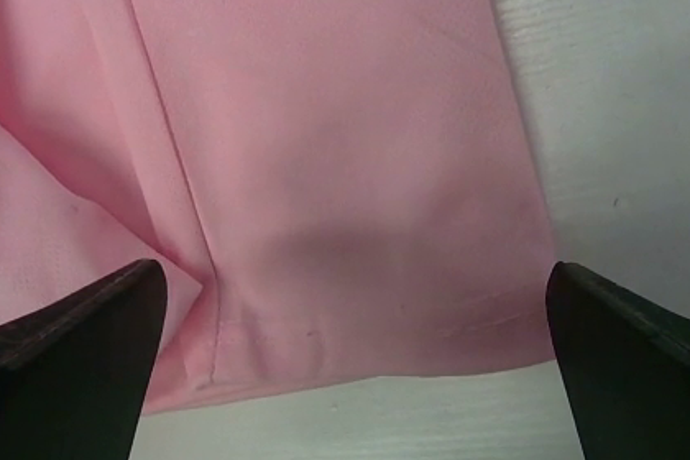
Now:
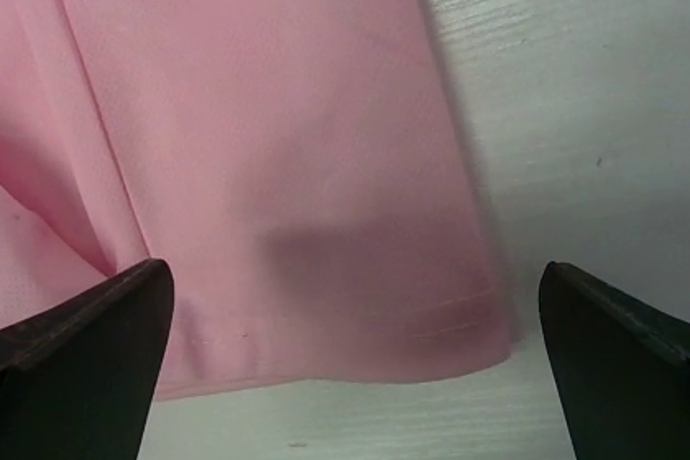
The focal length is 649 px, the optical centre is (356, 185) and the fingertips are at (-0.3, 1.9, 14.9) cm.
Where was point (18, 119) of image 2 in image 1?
[81, 119]
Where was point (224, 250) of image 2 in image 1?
[286, 246]
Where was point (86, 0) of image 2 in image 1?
[156, 5]
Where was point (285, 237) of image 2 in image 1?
[348, 233]
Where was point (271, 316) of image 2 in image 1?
[336, 313]
